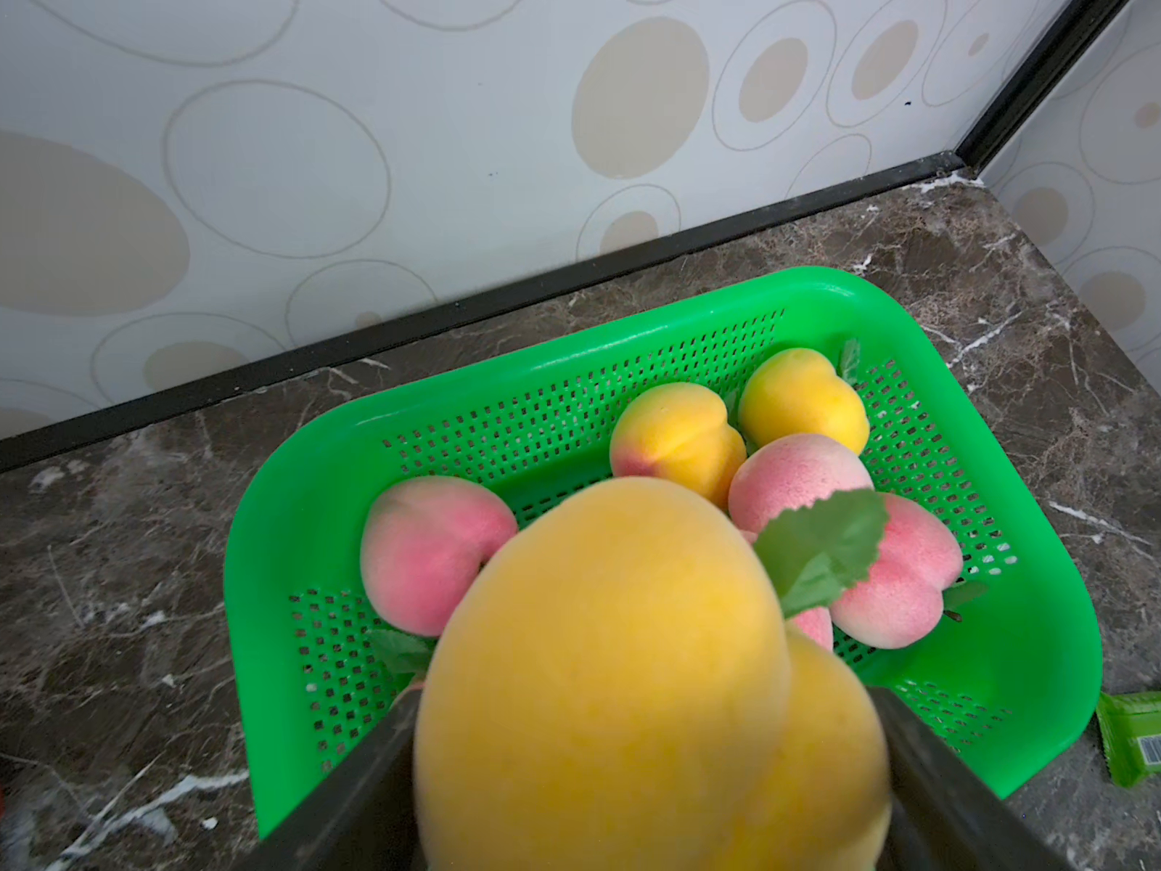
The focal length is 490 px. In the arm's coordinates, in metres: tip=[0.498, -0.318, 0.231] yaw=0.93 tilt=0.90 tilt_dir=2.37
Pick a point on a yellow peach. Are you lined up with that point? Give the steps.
Yellow peach: pixel (603, 641)
Spot straight below the gripper: (647, 710)
Offset right in the picture ≈ -0.011 m
Offset up in the picture ≈ 0.010 m
Picture right, in the arm's axes = (cos(yaw), sin(yaw)) = (cos(0.93), sin(0.93)) = (0.598, 0.802)
Picture up, in the arm's axes = (-sin(yaw), cos(yaw)) = (-0.802, 0.598)
Move = offset right × picture right + offset up × picture up = -0.011 × (0.598, 0.802) + 0.010 × (-0.802, 0.598) = (-0.015, -0.003) m
Goal = tip + move = (0.498, -0.318) + (-0.015, -0.003) = (0.483, -0.321) m
Length of the move = √((-0.015)² + (-0.003)²) = 0.015 m
Lined up (within 0.02 m)? 0.015 < 0.02, so yes
